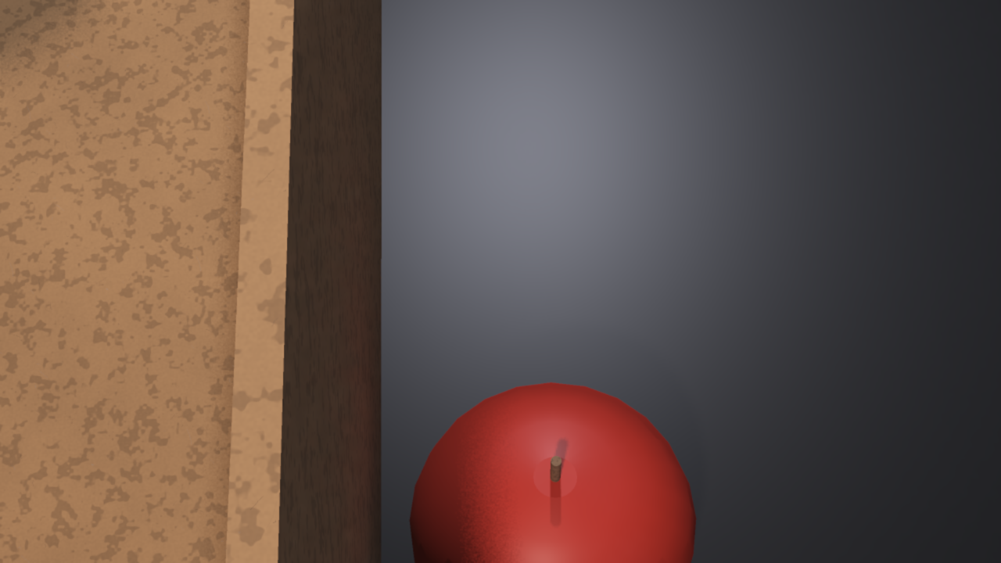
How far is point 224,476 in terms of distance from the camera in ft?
1.596

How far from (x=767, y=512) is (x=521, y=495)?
96 mm

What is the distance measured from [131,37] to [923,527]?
28.2cm

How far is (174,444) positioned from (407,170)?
4.33 inches

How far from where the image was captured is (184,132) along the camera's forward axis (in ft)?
1.768

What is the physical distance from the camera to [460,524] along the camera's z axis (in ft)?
1.380

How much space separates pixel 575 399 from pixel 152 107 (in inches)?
7.27

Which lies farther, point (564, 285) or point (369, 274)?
point (564, 285)

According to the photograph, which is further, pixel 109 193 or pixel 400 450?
pixel 109 193

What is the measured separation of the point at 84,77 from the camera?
0.549 metres

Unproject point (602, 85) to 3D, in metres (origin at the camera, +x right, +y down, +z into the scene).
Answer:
(0.032, -0.061, 0.550)

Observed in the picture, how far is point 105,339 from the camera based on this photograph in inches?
19.93

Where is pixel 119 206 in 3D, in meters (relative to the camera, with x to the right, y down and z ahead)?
(-0.114, -0.022, 0.527)

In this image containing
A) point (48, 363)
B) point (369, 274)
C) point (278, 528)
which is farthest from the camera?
point (48, 363)

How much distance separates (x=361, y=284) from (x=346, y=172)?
0.045 meters

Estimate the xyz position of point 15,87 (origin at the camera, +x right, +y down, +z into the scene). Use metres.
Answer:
(-0.150, -0.060, 0.547)

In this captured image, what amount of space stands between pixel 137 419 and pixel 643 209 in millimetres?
160

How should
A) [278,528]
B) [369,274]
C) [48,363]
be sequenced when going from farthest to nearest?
[48,363]
[369,274]
[278,528]

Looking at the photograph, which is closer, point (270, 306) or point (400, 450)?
point (270, 306)

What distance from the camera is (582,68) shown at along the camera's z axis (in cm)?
55.3

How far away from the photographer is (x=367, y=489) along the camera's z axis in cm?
43.2

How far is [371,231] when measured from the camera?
1.565 ft

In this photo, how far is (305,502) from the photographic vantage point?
28.8 centimetres
